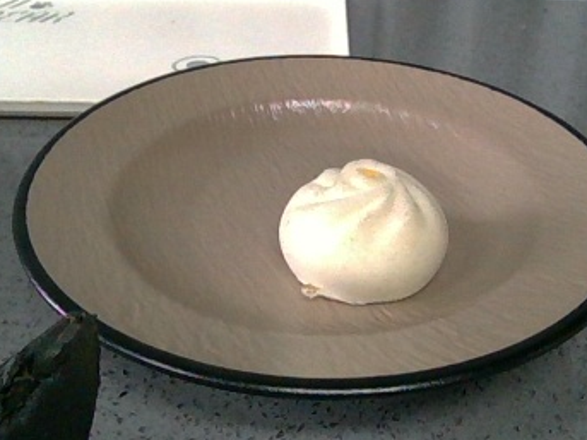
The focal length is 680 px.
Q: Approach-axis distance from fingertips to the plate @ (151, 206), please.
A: 161 mm.
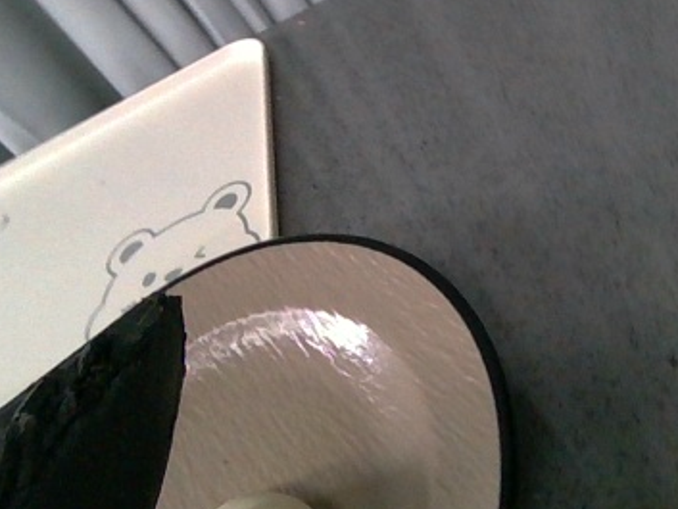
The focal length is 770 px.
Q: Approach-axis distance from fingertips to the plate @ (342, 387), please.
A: 129 mm.
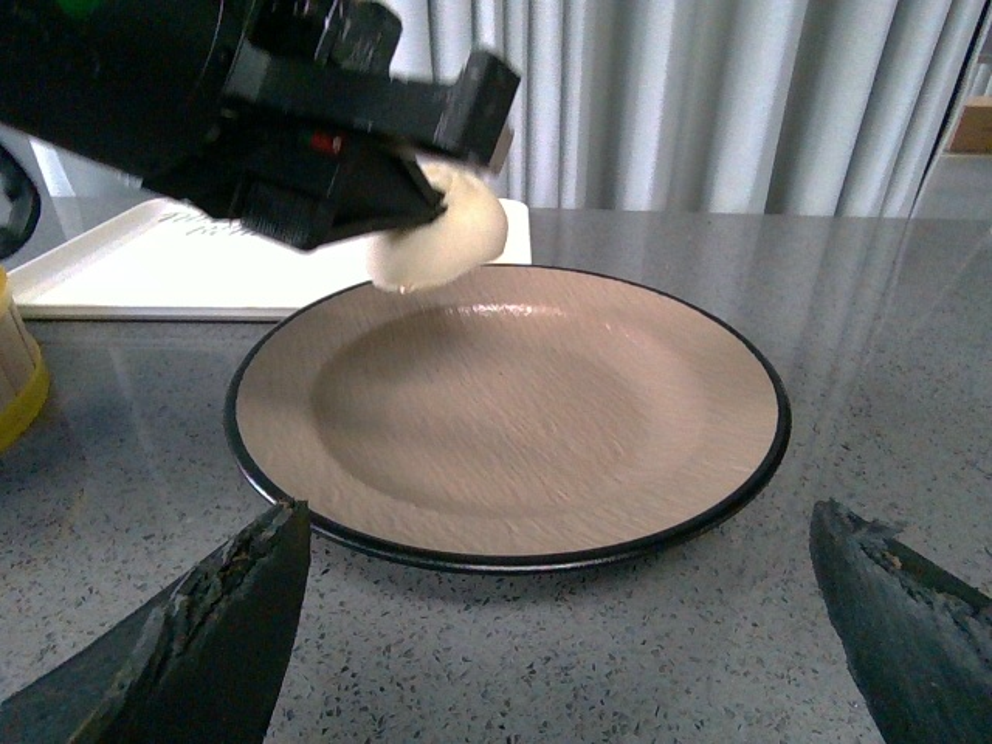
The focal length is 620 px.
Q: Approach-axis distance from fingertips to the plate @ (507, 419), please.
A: 161 mm.
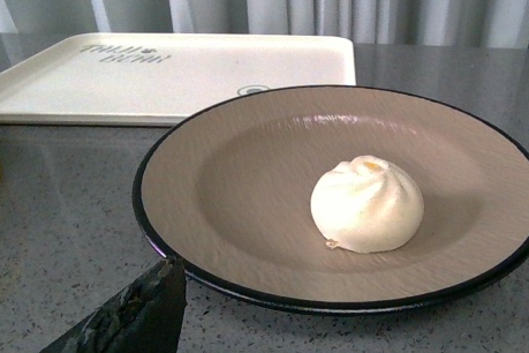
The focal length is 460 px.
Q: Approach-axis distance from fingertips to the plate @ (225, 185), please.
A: 162 mm.
